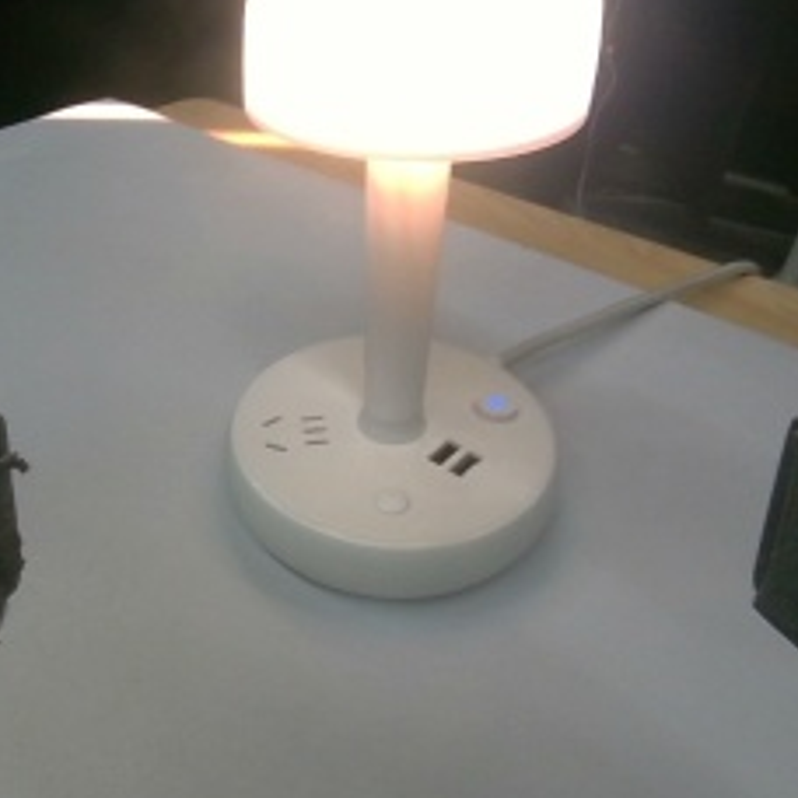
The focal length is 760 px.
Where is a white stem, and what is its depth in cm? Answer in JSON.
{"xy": [407, 183], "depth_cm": 20.5}
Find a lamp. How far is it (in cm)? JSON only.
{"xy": [414, 78], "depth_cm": 17.0}
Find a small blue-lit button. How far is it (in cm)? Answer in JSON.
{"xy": [495, 407], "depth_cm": 27.8}
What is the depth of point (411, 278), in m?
0.23
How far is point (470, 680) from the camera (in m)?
0.23
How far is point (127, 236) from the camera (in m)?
0.45
